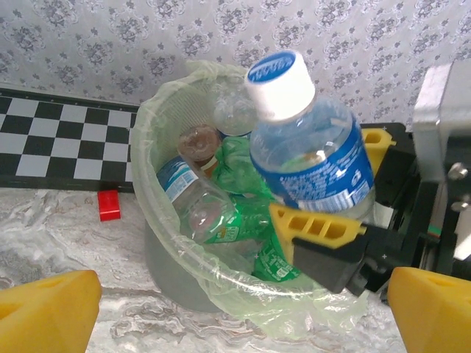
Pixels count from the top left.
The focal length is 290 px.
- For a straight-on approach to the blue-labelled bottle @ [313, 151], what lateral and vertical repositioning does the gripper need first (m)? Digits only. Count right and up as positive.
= (+0.035, +0.020)
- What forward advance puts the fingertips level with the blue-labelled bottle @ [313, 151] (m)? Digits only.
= 0.069
